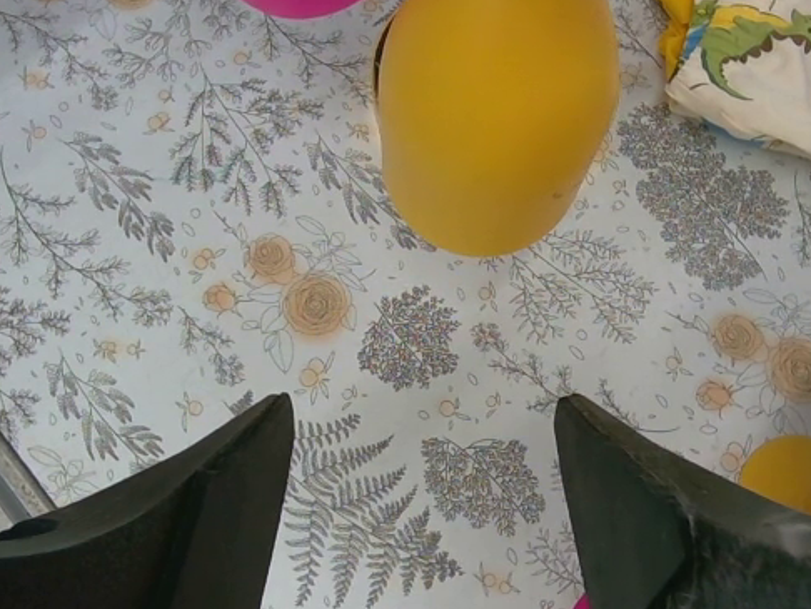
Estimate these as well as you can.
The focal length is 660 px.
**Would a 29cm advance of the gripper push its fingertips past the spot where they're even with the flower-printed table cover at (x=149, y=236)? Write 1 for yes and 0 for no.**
1

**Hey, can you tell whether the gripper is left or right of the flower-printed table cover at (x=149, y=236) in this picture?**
Right.

